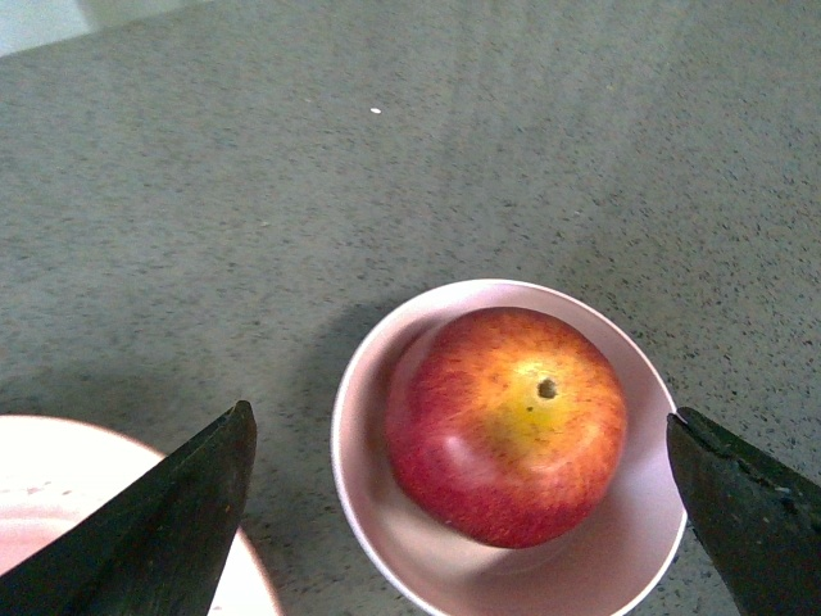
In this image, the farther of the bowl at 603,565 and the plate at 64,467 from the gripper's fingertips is the plate.
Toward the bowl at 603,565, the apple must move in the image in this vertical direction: down.
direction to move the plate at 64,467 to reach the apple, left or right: right
